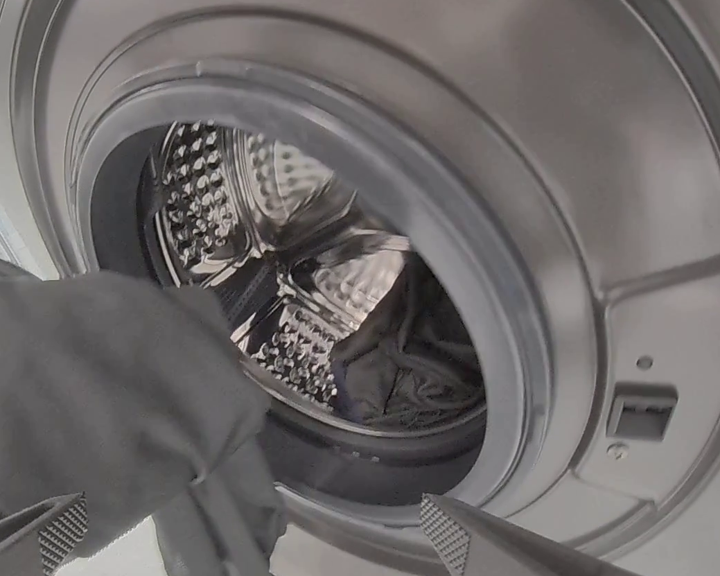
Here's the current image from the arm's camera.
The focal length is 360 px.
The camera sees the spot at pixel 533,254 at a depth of 4.0 in.
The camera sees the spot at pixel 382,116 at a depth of 3.9 in.
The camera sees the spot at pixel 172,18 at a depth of 3.9 in.
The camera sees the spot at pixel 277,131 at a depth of 4.3 in.
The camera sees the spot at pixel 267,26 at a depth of 3.7 in.
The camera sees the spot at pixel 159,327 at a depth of 5.1 in.
